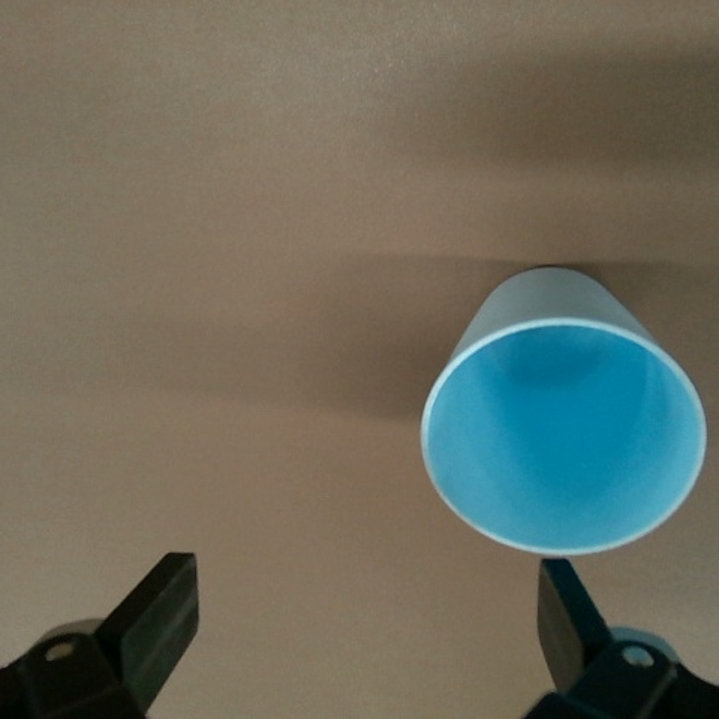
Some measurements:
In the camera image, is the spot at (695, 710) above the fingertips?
Nope.
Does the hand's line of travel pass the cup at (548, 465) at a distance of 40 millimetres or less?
Nope.
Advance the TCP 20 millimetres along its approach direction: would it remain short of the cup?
Yep.
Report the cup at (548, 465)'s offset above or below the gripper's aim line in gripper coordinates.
23 millimetres up.
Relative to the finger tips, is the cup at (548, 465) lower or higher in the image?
Higher.
